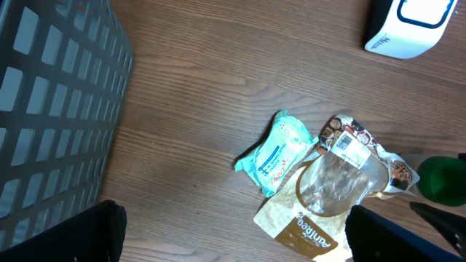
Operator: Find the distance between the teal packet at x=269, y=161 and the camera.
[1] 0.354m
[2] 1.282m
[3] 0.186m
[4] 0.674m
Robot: [1]
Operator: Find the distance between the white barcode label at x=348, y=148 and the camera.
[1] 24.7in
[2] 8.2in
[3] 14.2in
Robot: [3]
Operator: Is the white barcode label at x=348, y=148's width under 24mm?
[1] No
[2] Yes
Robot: [1]
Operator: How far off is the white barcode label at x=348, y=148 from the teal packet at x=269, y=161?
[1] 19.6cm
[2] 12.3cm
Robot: [2]
